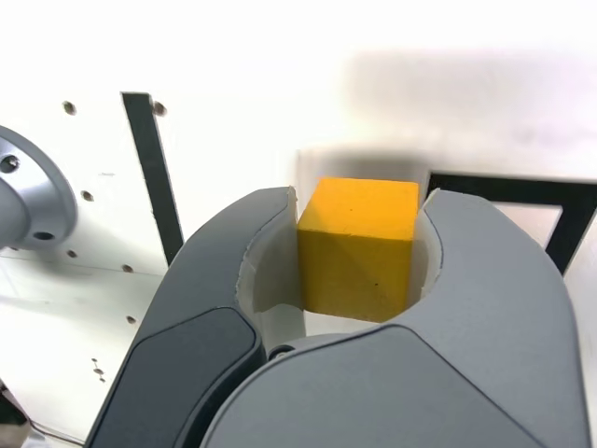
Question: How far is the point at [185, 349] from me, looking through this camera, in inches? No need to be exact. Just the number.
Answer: 3

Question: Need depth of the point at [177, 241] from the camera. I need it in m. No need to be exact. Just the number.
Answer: 0.28

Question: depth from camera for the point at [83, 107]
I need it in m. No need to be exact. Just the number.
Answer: 0.23

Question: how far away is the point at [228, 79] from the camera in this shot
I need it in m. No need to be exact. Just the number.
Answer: 0.21

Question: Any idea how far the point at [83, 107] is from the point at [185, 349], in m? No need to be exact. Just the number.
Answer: 0.23

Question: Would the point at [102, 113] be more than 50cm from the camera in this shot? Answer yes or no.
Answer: no

